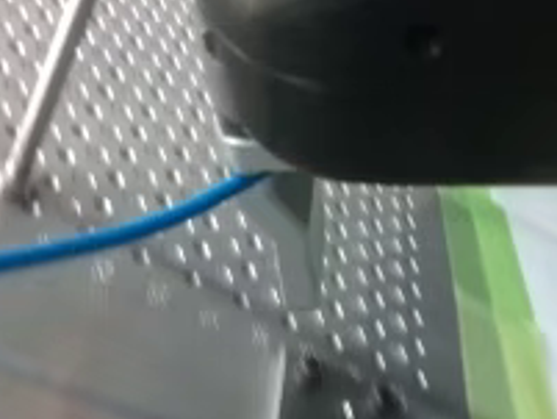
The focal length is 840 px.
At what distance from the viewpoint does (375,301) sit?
372 millimetres

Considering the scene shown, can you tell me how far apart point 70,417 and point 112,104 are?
0.585ft

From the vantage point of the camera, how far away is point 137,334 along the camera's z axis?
0.29 m

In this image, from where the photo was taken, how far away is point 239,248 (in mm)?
354

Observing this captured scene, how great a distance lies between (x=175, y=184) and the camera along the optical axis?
36.9 cm

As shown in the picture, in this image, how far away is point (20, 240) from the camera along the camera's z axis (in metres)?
0.30

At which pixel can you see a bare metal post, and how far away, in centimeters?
(67, 34), 28.7 centimeters

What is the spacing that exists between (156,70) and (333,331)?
0.572 ft

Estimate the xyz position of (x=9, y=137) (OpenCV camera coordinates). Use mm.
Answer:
(-101, -27, 342)

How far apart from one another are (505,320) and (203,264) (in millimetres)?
164

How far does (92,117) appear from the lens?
0.38 meters

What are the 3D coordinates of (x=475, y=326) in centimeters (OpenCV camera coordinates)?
(9.3, 5.5, 39.1)

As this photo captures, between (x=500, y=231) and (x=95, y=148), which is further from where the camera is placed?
(x=500, y=231)

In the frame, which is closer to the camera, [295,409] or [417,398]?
[295,409]

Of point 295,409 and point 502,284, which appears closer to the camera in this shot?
point 295,409

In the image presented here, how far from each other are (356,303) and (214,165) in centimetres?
9.3

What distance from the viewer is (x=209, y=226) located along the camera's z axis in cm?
36.0

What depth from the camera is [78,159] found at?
35.0cm
